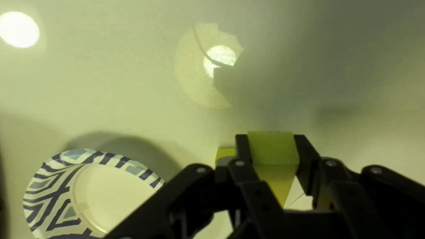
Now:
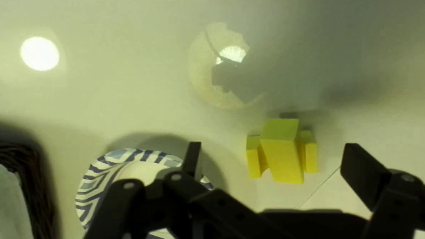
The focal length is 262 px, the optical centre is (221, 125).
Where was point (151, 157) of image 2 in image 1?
[112, 161]
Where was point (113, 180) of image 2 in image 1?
[71, 179]
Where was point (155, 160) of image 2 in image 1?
[116, 165]
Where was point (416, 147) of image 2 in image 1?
hidden
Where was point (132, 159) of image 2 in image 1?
[90, 161]
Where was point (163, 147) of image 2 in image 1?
[126, 151]
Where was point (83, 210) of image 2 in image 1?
[31, 211]
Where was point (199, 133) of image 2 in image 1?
[172, 138]
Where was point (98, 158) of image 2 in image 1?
[53, 157]
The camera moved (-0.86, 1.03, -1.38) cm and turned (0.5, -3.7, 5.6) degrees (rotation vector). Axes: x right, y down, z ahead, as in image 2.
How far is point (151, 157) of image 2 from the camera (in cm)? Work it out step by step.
In image 1: (112, 161)
Lens distortion: small
Without the rotation = (112, 161) rotated by (-0.5, 3.7, -5.6) degrees = (135, 172)
Shift in x = 135 - 151 = -16 px
Pixels from centre = 135 - 221 = -86 px
Depth = (focal length * move right - pixels from centre * move ahead) / shift = (262 * (-0.86) - (-86) * (-1.38)) / (-16) = (-225.32 - 118.68) / (-16) = -344 / (-16) = 21.5 cm
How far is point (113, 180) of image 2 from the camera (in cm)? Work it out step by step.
In image 1: (71, 179)
Lens distortion: small
Without the rotation = (71, 179) rotated by (-0.5, 3.7, -5.6) degrees = (98, 193)
Shift in x = 98 - 113 = -15 px
Pixels from centre = 98 - 221 = -123 px
Depth = (focal length * move right - pixels from centre * move ahead) / shift = (262 * (-0.86) - (-123) * (-1.38)) / (-15) = (-225.32 - 169.74) / (-15) = -395.06 / (-15) = 26.3 cm
